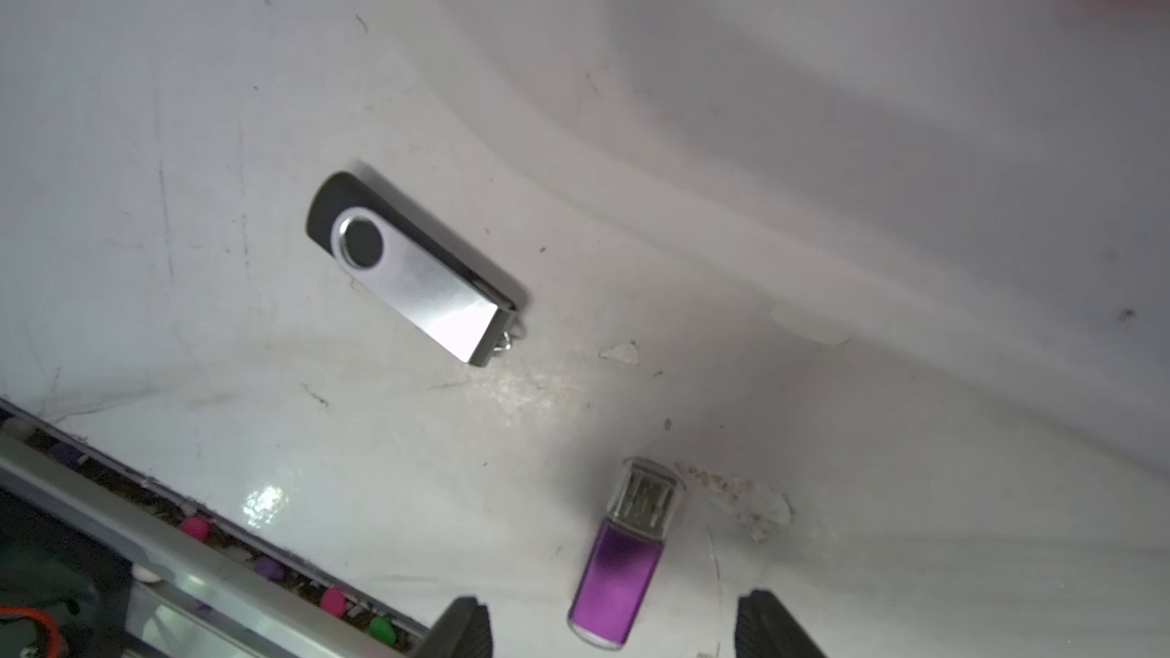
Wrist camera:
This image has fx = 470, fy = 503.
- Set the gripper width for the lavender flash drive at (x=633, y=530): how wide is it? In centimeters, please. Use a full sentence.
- For the lavender flash drive at (x=633, y=530), the width is 1.7 cm.
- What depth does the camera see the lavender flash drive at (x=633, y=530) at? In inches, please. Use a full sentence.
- The range from the camera to the lavender flash drive at (x=633, y=530) is 4.8 in.
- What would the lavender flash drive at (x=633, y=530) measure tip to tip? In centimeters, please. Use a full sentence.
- The longest measurement of the lavender flash drive at (x=633, y=530) is around 5.0 cm.
